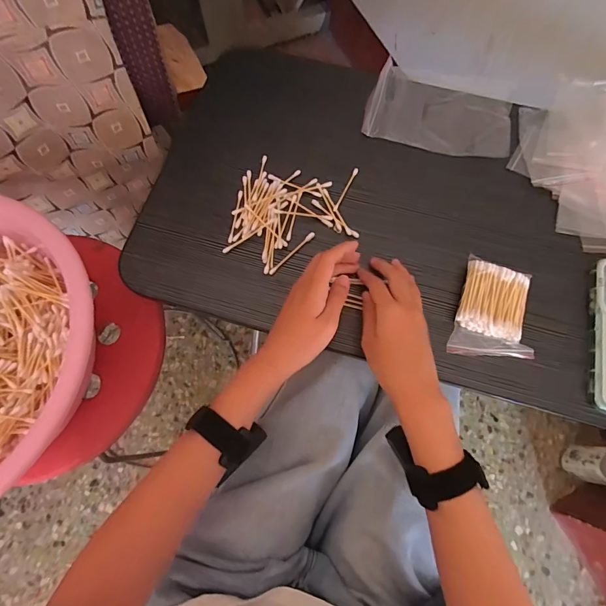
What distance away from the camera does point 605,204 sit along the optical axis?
433 millimetres

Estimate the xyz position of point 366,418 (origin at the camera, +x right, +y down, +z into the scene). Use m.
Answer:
(0.075, 0.137, 0.439)

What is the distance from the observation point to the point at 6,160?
0.496m

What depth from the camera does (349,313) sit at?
43.1cm

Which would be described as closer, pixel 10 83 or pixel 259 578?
pixel 259 578

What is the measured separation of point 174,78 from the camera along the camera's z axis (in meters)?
0.592

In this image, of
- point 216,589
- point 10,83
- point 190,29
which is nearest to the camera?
point 216,589

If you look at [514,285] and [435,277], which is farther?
[435,277]

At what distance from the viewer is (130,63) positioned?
0.491m

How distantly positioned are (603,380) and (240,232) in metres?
0.411

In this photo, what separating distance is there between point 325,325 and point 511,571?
232 millimetres

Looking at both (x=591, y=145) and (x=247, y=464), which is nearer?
(x=247, y=464)

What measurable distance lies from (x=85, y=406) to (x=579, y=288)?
57.7 centimetres

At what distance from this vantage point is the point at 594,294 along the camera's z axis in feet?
1.319

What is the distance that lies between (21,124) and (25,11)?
13.3 cm

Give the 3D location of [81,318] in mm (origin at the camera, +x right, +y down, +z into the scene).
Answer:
(-210, 15, 353)

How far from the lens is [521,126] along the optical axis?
18.76 inches

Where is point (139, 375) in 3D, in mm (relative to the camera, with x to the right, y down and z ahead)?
(-197, 88, 447)

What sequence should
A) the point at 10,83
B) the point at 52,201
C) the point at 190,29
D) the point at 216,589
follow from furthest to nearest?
the point at 190,29 → the point at 52,201 → the point at 10,83 → the point at 216,589

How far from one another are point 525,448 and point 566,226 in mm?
594

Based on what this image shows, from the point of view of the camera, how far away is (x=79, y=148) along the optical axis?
546 mm

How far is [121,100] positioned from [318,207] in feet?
1.059

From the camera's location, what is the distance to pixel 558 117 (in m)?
0.465
